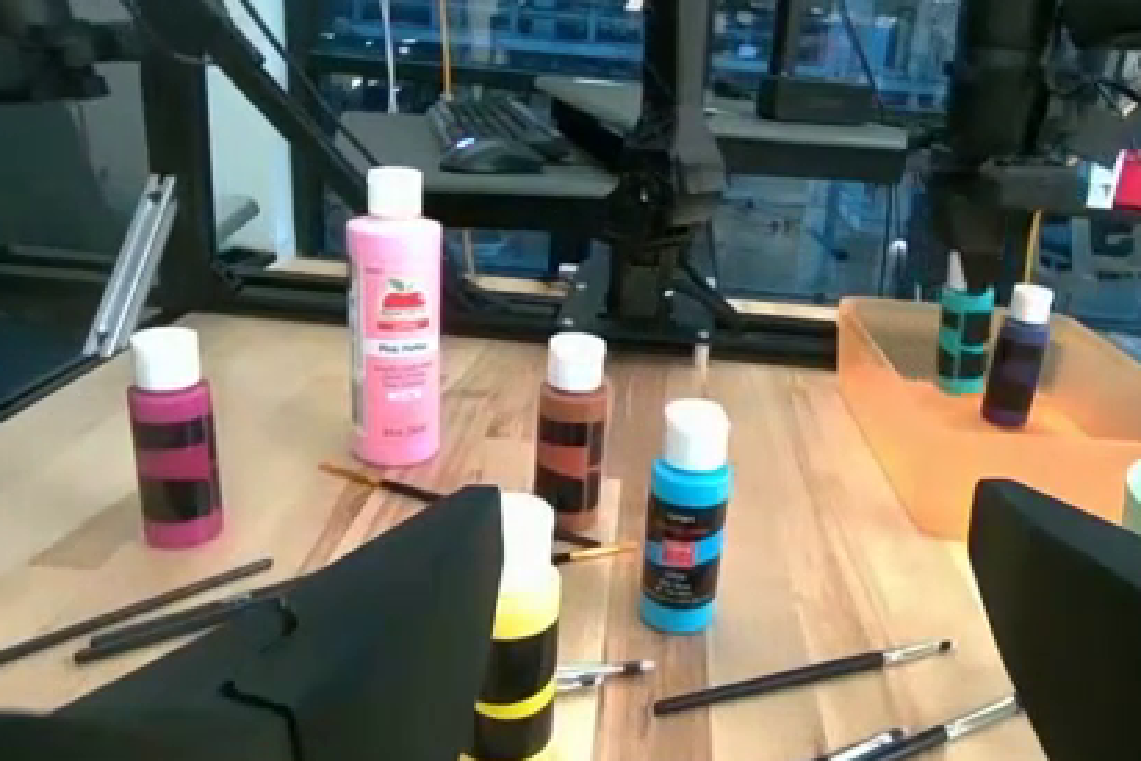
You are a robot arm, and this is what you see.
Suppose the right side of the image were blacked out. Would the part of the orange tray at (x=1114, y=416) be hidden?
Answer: Yes
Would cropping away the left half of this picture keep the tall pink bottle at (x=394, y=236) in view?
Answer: No
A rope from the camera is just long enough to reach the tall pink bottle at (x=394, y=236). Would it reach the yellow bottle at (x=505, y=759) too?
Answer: Yes
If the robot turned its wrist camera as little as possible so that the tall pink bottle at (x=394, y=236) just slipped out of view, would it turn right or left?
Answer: Right
